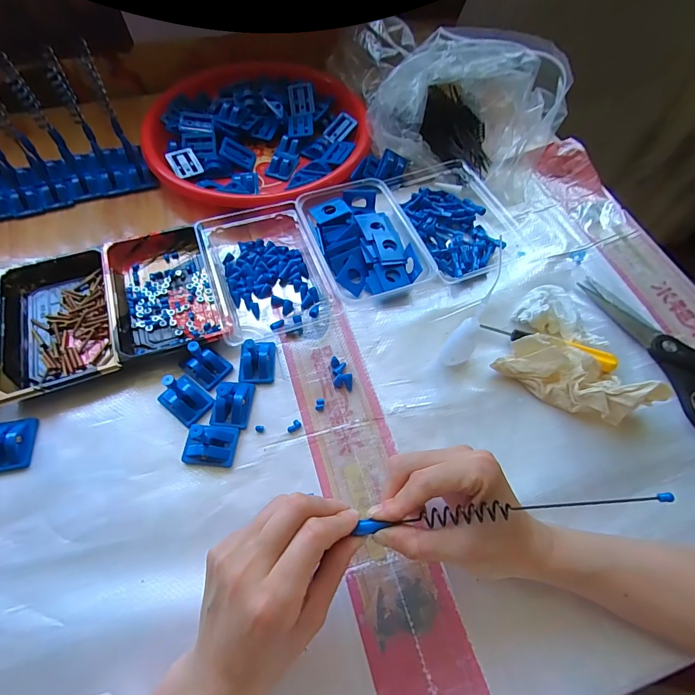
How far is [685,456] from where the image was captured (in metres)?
0.34

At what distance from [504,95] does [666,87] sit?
93.2cm

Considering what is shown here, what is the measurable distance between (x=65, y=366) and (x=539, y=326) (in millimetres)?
488

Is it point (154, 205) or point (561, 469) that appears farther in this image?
point (154, 205)

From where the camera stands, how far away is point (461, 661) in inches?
10.58

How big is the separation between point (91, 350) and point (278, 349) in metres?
0.19

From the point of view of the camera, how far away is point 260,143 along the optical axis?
1.792 ft

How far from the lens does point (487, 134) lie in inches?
20.97

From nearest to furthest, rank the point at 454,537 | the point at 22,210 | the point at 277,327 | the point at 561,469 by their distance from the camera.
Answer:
the point at 454,537
the point at 561,469
the point at 277,327
the point at 22,210

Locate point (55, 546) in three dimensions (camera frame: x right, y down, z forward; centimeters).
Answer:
(-23.2, 15.8, 30.1)

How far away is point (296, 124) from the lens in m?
0.54

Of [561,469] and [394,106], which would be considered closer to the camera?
[561,469]

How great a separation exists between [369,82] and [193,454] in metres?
0.54

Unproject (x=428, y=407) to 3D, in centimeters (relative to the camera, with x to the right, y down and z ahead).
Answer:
(7.8, 5.8, 36.4)

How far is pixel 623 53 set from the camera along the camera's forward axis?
42.85 inches

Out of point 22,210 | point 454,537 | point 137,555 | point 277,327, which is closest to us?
point 454,537

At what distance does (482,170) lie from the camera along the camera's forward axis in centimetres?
50.0

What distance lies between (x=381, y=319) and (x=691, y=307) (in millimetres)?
352

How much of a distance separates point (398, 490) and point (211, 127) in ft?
1.74

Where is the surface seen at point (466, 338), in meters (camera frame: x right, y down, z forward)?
(0.107, -0.009, 0.341)

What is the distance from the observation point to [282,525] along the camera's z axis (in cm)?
22.4

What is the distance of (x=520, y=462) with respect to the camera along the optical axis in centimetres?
34.0

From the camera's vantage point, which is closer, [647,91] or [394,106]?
[394,106]
